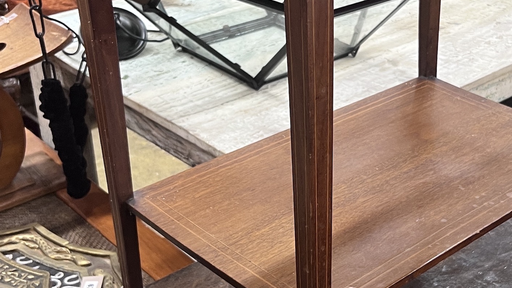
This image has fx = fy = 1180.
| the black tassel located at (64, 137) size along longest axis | 0.2 m. |
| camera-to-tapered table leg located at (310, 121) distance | 1.0 m. |
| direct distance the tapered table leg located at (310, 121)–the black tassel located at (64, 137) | 0.9 m. |
